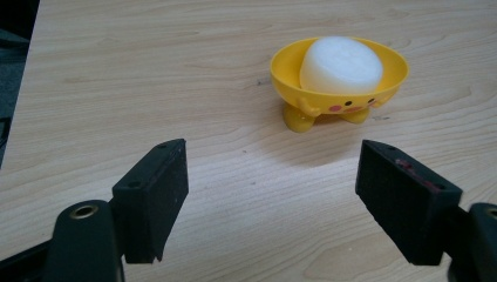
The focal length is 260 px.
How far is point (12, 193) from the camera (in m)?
0.18
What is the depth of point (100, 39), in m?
0.29
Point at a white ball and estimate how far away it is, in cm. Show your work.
Pixel: (342, 67)
Opposite edges: (303, 65), (381, 65)
Apparent span = 381 − 303 = 78 px
Actual span ≈ 6.4 cm
Distance from the camera = focal length × actual span ÷ apparent span = 260 × 6.4 ÷ 78 = 21.3 cm
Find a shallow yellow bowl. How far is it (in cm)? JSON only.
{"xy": [310, 103], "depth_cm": 20.2}
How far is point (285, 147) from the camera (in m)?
0.23
